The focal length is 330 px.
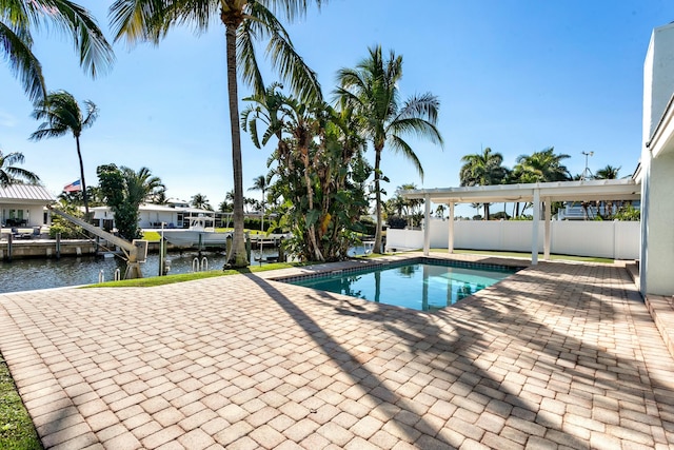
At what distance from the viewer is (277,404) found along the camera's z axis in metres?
2.75

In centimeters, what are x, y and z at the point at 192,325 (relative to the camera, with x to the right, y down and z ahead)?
(-209, 145, 480)

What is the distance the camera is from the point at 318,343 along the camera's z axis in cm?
416

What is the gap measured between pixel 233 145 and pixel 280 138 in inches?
71.1

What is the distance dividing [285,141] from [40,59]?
6555 mm

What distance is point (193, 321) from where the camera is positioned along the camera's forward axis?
496 cm

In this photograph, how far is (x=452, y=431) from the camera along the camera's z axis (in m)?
2.39

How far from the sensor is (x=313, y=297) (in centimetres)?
675

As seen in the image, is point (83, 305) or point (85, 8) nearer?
point (83, 305)

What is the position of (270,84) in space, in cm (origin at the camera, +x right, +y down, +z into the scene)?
(-221, -462, 1095)

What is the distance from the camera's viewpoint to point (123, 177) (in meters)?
25.1

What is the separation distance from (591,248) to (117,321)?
1916 centimetres

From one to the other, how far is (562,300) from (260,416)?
21.3 feet

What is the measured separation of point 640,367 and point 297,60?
10.6 m

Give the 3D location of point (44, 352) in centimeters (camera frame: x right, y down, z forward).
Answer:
(-324, 141, 369)

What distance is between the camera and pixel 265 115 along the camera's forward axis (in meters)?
10.7

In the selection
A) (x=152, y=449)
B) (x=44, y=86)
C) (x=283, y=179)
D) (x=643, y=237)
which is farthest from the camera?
(x=283, y=179)

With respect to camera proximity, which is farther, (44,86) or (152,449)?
(44,86)

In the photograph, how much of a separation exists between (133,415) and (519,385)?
3.31m

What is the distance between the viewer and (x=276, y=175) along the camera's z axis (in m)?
12.4

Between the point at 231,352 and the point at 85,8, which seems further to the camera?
the point at 85,8

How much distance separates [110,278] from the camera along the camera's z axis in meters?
17.0

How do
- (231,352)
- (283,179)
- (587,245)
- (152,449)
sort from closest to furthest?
(152,449)
(231,352)
(283,179)
(587,245)
